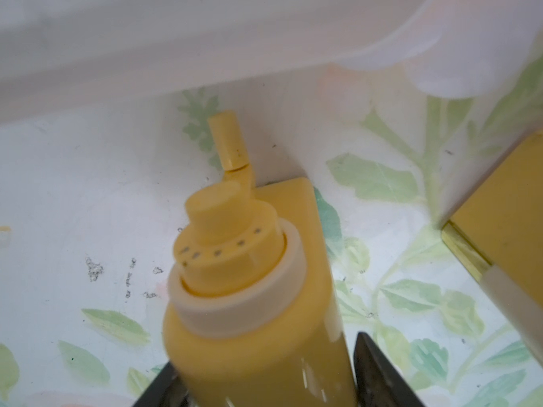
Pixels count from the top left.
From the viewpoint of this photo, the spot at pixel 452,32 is 9.7 cm away.
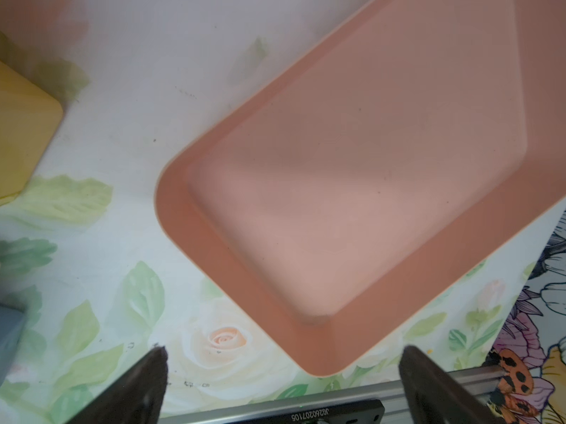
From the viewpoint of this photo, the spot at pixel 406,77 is 16.1 cm away.
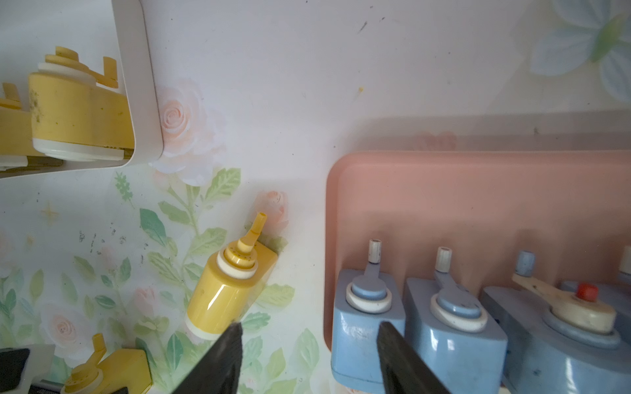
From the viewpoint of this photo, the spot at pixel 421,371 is 6.7 cm away.
